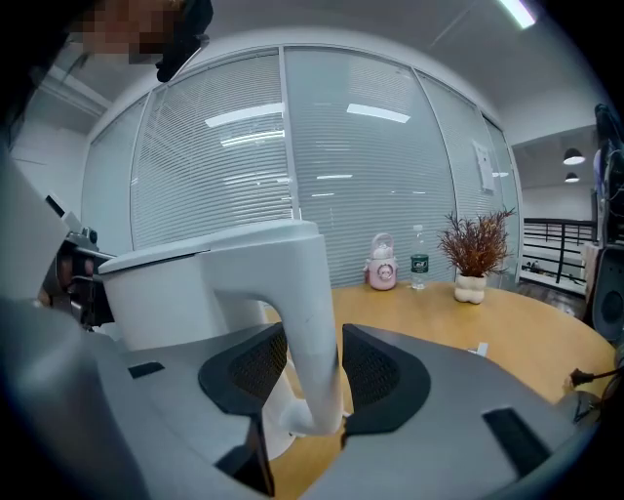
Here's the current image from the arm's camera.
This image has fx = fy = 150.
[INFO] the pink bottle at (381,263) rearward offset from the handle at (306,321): 404 millimeters
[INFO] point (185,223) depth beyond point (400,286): 105 millimeters
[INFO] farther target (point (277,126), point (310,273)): Point (277,126)
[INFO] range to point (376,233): 709 millimeters
